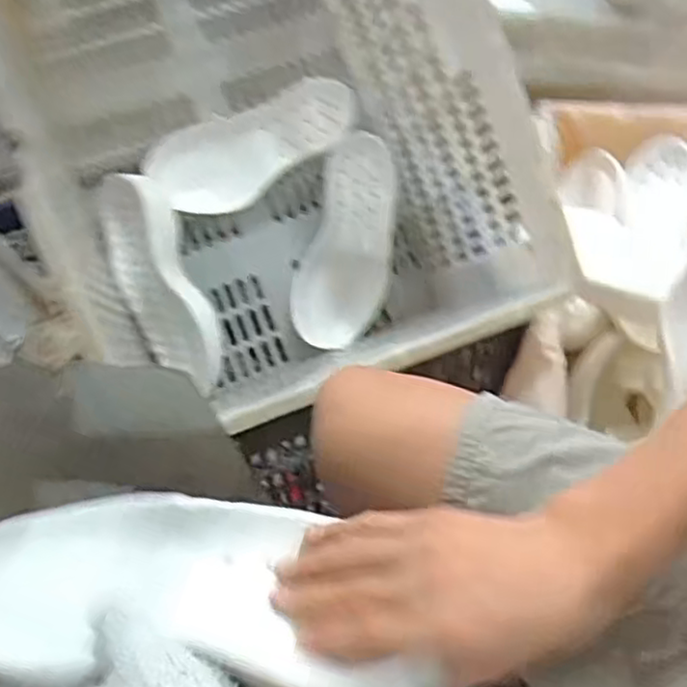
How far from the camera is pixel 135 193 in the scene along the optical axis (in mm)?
984

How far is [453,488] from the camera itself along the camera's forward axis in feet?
1.61

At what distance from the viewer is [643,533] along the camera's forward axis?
35.7 cm

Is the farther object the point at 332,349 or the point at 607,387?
the point at 332,349

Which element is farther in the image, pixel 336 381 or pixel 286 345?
pixel 286 345

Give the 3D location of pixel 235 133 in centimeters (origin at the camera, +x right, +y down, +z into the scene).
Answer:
(-15.6, -30.5, 104.9)

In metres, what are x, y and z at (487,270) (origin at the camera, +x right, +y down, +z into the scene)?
(0.178, -0.090, 0.893)

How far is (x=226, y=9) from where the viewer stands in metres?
1.11

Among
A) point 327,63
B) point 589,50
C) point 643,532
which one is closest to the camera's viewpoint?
point 643,532

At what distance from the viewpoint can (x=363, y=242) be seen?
106.0cm

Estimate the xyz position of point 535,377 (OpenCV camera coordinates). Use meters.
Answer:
(0.203, 0.036, 0.761)

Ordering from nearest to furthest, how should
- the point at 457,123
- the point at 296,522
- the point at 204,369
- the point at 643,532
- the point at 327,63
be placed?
the point at 643,532, the point at 296,522, the point at 457,123, the point at 204,369, the point at 327,63

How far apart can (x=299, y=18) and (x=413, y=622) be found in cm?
100.1

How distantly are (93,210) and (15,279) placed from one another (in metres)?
0.58

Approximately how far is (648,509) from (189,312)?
71.7cm

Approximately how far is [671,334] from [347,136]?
0.55 m

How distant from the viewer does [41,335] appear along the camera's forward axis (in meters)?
0.51

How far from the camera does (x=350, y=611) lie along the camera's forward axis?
0.38 m

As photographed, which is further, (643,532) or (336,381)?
(336,381)

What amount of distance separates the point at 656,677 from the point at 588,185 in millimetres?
687

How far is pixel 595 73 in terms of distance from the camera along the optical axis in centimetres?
128.8

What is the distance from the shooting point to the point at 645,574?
35.4 centimetres

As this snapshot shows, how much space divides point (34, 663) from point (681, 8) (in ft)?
4.32
